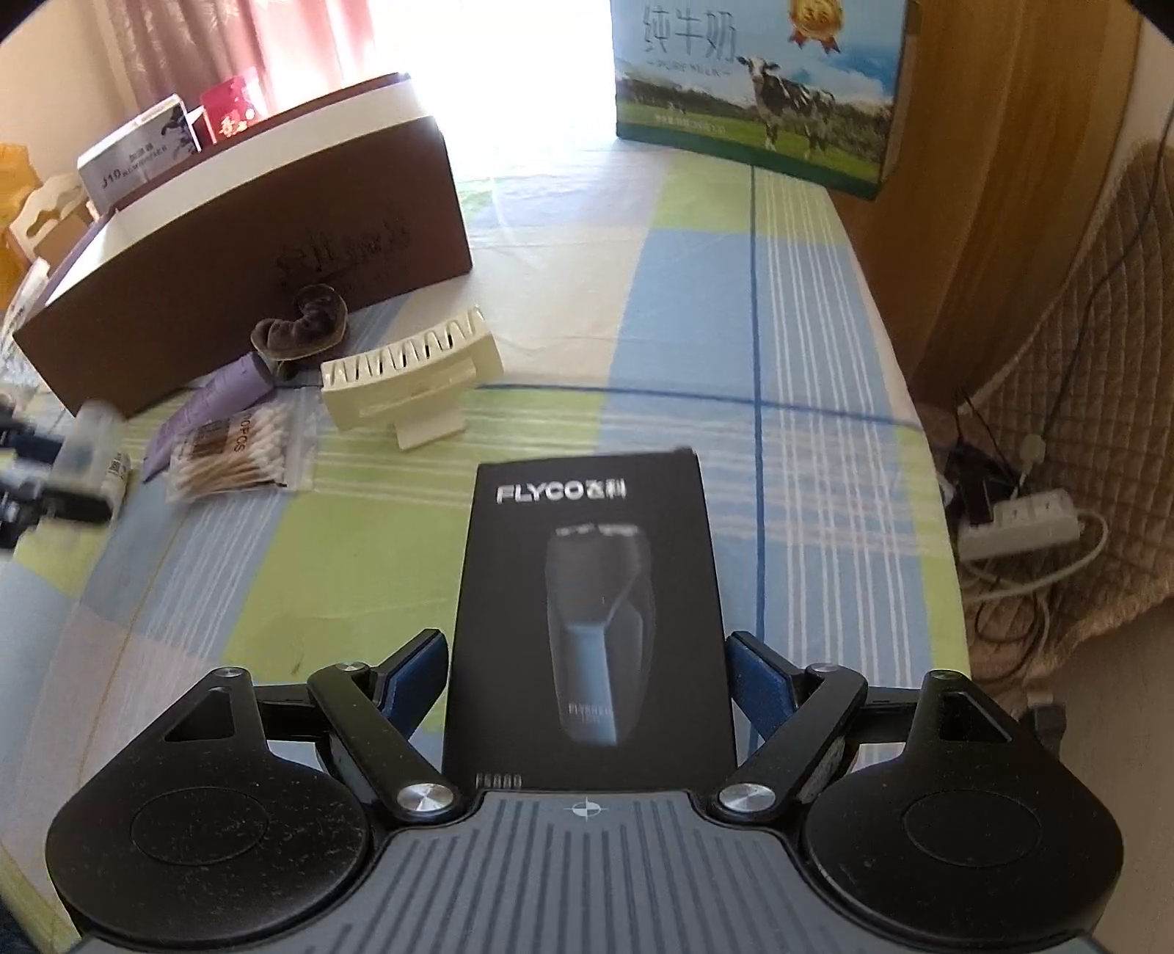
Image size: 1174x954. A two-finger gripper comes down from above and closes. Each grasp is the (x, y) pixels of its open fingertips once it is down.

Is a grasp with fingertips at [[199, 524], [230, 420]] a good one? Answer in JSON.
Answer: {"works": true}

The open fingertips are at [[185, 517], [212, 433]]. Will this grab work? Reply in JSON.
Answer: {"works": true}

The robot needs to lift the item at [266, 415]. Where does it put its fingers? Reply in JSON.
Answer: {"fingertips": [[194, 523], [262, 404]]}

